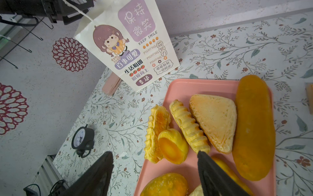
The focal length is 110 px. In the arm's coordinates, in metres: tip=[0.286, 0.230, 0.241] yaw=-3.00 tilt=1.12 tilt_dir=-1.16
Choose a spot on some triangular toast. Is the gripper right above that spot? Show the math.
Triangular toast: pixel (212, 120)
Spot straight below the gripper: (199, 166)
Error right in the image ~ 0.056 m
Error up in the image ~ 0.082 m
Image right, in the arm's axes = (cos(yaw), sin(yaw)) = (cos(-3.00), sin(-3.00)) = (-0.990, -0.141)
Image up, in the arm's axes = (-sin(yaw), cos(yaw)) = (0.141, -0.990)
Move = error right * image right + error up * image up = 0.056 * (-0.990, -0.141) + 0.082 * (0.141, -0.990) = (-0.044, -0.089) m
Goal = tip + move = (0.286, 0.230) + (-0.044, -0.089) = (0.242, 0.141) m
Distance to move = sqrt((-0.044)**2 + (-0.089)**2) = 0.099 m
Lined up (within 0.02 m)? 0.099 >= 0.02, so no
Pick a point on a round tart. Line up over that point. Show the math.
Round tart: pixel (173, 146)
Spot straight below the gripper: (199, 166)
Error right in the image ~ -0.038 m
Error up in the image ~ 0.037 m
Image right, in the arm's axes = (cos(yaw), sin(yaw)) = (cos(-3.00), sin(-3.00)) = (-0.990, -0.141)
Image up, in the arm's axes = (-sin(yaw), cos(yaw)) = (0.141, -0.990)
Move = error right * image right + error up * image up = -0.038 * (-0.990, -0.141) + 0.037 * (0.141, -0.990) = (0.043, -0.031) m
Goal = tip + move = (0.286, 0.230) + (0.043, -0.031) = (0.329, 0.199) m
Distance to move = sqrt(0.043**2 + (-0.031)**2) = 0.053 m
Already lined up (within 0.02 m)? 0.053 >= 0.02, so no
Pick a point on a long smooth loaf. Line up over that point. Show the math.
Long smooth loaf: pixel (254, 127)
Spot straight below the gripper: (199, 166)
Error right in the image ~ 0.120 m
Error up in the image ~ 0.056 m
Image right, in the arm's axes = (cos(yaw), sin(yaw)) = (cos(-3.00), sin(-3.00)) = (-0.990, -0.141)
Image up, in the arm's axes = (-sin(yaw), cos(yaw)) = (0.141, -0.990)
Move = error right * image right + error up * image up = 0.120 * (-0.990, -0.141) + 0.056 * (0.141, -0.990) = (-0.111, -0.072) m
Goal = tip + move = (0.286, 0.230) + (-0.111, -0.072) = (0.175, 0.158) m
Distance to move = sqrt((-0.111)**2 + (-0.072)**2) = 0.132 m
Already lined up (within 0.02 m)? 0.132 >= 0.02, so no
